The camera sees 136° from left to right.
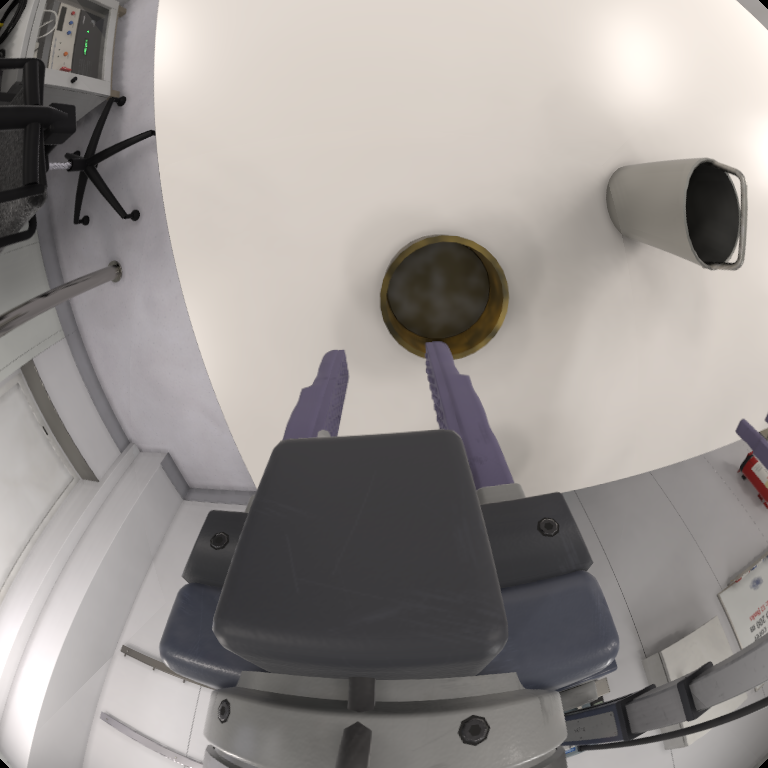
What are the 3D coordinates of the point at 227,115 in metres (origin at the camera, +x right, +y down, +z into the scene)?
(-0.140, -0.240, 0.194)

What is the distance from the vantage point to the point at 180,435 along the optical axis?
157.3cm

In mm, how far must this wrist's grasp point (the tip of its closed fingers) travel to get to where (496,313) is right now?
141

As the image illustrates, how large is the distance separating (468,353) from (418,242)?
0.337 ft

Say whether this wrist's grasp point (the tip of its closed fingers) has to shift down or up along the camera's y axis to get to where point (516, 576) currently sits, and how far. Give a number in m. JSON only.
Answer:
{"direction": "down", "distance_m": 0.046}

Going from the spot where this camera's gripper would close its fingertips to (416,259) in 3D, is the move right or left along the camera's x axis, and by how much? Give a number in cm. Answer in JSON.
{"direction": "right", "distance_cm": 2.7}

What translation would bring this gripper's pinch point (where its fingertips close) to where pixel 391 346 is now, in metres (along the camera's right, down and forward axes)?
(0.006, -0.024, 0.143)

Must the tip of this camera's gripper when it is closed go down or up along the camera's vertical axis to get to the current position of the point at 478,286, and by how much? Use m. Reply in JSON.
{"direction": "up", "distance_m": 0.076}

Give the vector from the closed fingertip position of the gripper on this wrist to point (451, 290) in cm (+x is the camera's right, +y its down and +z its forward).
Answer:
(6.0, -7.2, 11.0)

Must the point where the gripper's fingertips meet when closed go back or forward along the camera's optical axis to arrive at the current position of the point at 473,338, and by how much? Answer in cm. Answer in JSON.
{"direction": "forward", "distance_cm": 11.1}

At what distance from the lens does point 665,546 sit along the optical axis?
1.05 meters

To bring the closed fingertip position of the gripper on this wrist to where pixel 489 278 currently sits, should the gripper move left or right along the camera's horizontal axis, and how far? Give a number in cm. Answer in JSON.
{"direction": "right", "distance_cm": 9.4}

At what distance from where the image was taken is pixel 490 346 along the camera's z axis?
12.20 inches

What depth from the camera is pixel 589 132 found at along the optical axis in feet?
0.64

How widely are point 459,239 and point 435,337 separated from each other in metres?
0.10

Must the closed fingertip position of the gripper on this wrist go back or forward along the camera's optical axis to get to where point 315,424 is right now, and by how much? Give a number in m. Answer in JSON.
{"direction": "back", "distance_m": 0.058}

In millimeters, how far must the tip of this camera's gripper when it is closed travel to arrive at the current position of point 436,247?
146

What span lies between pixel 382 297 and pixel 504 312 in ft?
0.33

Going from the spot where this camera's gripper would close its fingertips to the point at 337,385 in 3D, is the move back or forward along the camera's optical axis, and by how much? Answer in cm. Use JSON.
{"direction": "back", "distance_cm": 2.9}

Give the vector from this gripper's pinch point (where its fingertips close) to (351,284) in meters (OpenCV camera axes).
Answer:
(-0.030, -0.077, 0.113)
